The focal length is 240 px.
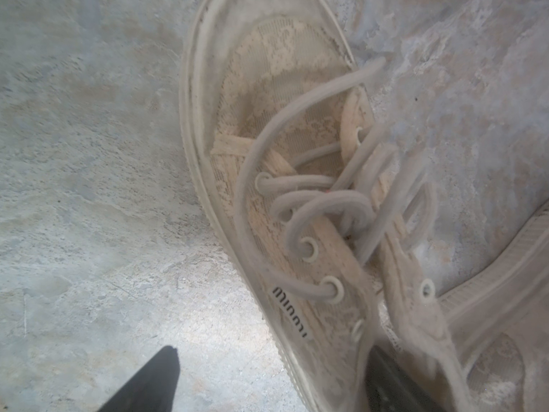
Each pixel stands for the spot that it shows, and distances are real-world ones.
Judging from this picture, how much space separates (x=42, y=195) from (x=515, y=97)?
31.2 centimetres

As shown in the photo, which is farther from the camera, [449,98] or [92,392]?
[449,98]

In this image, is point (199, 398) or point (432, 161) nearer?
point (199, 398)

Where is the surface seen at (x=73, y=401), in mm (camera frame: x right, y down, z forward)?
(-119, 108, 133)

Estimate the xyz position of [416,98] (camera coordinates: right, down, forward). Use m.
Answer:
(0.095, -0.067, 0.166)

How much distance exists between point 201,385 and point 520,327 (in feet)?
0.63

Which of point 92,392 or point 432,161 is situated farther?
point 432,161

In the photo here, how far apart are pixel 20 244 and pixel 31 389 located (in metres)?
0.08

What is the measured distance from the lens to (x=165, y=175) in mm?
138

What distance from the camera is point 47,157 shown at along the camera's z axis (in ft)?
0.41

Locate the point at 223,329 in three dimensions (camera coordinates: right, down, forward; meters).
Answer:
(-0.033, 0.074, 0.148)

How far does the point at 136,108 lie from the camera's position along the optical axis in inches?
5.26

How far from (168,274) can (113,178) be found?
60 millimetres

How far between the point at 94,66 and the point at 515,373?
0.27 meters

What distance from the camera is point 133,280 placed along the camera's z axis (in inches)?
5.41

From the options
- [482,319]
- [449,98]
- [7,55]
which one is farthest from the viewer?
[449,98]

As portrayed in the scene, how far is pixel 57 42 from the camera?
0.12 meters

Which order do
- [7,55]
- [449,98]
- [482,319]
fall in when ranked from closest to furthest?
[7,55], [482,319], [449,98]

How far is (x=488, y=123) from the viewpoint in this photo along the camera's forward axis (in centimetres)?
17.7

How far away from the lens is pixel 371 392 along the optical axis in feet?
0.26

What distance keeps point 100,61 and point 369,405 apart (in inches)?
7.59

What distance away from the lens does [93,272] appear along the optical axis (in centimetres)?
13.3

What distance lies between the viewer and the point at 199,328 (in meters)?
0.15
